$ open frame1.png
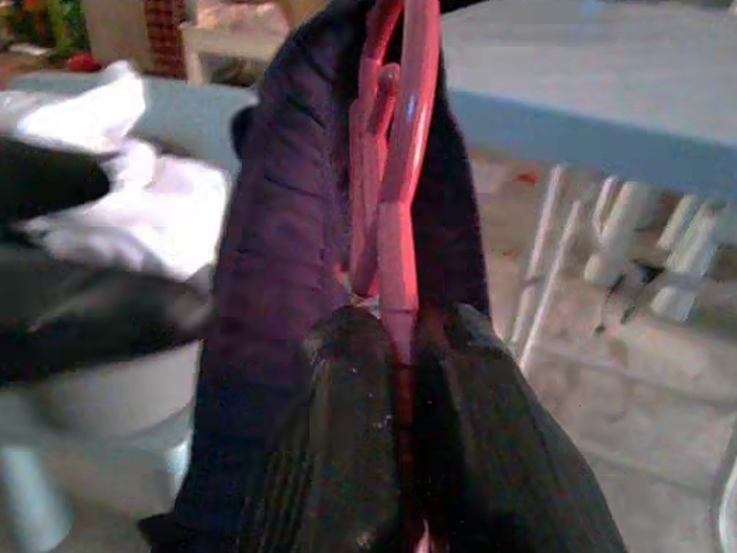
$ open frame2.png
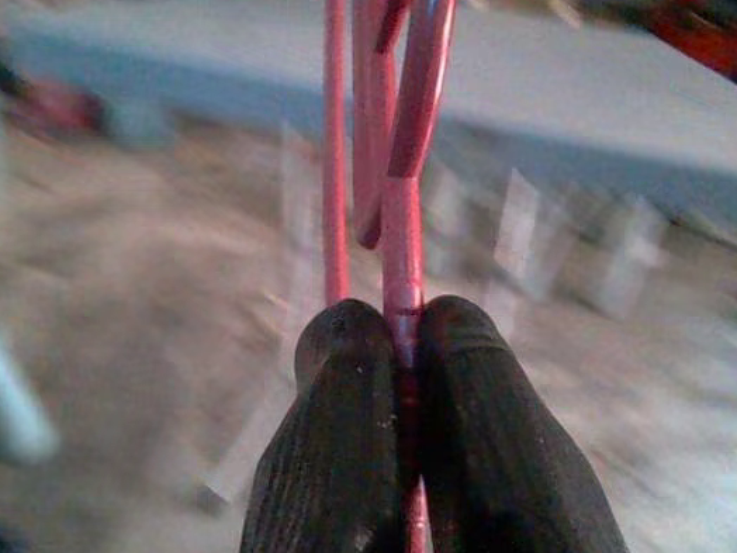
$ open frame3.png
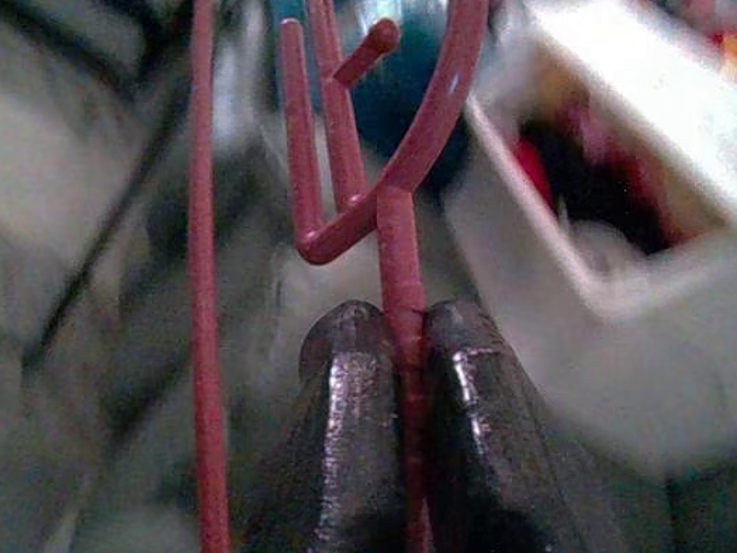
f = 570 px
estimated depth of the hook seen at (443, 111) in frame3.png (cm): 9.6
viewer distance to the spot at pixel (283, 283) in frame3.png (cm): 43.3
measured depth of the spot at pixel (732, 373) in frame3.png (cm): 54.4
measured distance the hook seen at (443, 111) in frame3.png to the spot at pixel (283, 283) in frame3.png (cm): 34.7
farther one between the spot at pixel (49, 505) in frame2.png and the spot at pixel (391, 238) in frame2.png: spot at pixel (49, 505) in frame2.png
